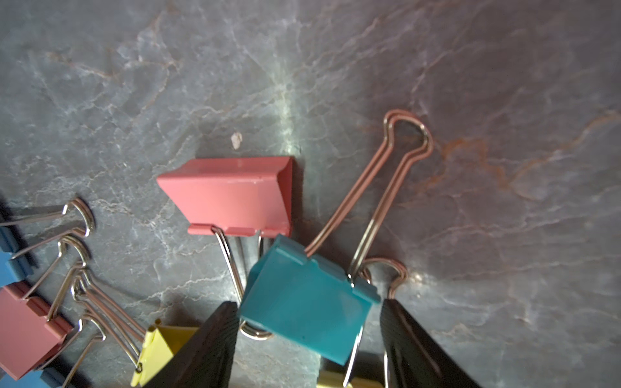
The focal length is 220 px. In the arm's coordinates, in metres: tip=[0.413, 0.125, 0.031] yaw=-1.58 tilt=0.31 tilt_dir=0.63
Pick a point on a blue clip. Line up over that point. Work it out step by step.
Blue clip: at (305, 301)
Where the gripper would land: (308, 315)
Offset right in the image ≈ -0.001 m
Offset up in the image ≈ 0.007 m
Image right, in the arm's axes = (cos(yaw), sin(yaw)) = (cos(-1.58), sin(-1.58)) = (-0.009, -1.000)
Image up, in the arm's axes = (-sin(yaw), cos(yaw)) = (1.000, -0.009)
Move = offset right · image right + offset up · image up = -0.001 · (-0.009, -1.000) + 0.007 · (1.000, -0.009) = (0.007, 0.001) m
Goal = tip + move = (0.413, 0.125) + (0.007, 0.001) = (0.420, 0.126) m
Length of the move = √(0.007² + 0.001²) = 0.007 m
Already lined up (within 0.02 m)? 0.007 < 0.02, so yes
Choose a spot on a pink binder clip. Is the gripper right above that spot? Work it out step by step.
Pink binder clip: at (231, 194)
Where the gripper would land: (308, 315)
Offset right in the image ≈ -0.033 m
Offset up in the image ≈ 0.049 m
Image right, in the arm's axes = (cos(yaw), sin(yaw)) = (cos(-1.58), sin(-1.58)) = (-0.009, -1.000)
Image up, in the arm's axes = (-sin(yaw), cos(yaw)) = (1.000, -0.009)
Move = offset right · image right + offset up · image up = -0.033 · (-0.009, -1.000) + 0.049 · (1.000, -0.009) = (0.049, 0.033) m
Goal = tip + move = (0.413, 0.125) + (0.049, 0.033) = (0.462, 0.158) m
Length of the move = √(0.049² + 0.033²) = 0.059 m
Lined up (within 0.02 m)? 0.059 ≥ 0.02, so no
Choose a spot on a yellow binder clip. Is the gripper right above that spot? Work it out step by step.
Yellow binder clip: at (328, 376)
Where the gripper would land: (308, 315)
Offset right in the image ≈ 0.009 m
Offset up in the image ≈ -0.055 m
Image right, in the arm's axes = (cos(yaw), sin(yaw)) = (cos(-1.58), sin(-1.58)) = (-0.009, -1.000)
Image up, in the arm's axes = (-sin(yaw), cos(yaw)) = (1.000, -0.009)
Move = offset right · image right + offset up · image up = 0.009 · (-0.009, -1.000) + (-0.055) · (1.000, -0.009) = (-0.055, -0.009) m
Goal = tip + move = (0.413, 0.125) + (-0.055, -0.009) = (0.358, 0.116) m
Length of the move = √((-0.055)² + (-0.009)²) = 0.056 m
Lined up (within 0.02 m)? 0.056 ≥ 0.02, so no
